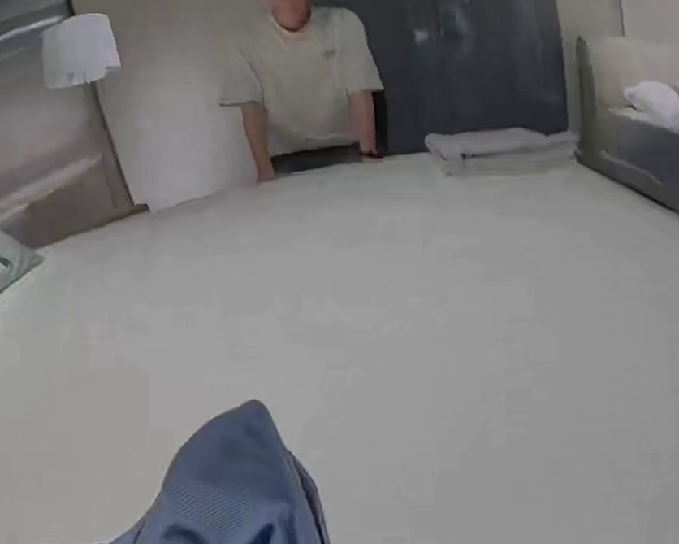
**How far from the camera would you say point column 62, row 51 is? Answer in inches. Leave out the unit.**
71.4

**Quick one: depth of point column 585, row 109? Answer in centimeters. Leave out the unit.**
253.5

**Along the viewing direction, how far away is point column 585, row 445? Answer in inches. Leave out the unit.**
9.7

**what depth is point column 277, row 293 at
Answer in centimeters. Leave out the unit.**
53.9

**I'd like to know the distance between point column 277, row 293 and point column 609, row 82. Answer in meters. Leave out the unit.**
2.655

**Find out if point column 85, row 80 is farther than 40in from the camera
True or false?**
true

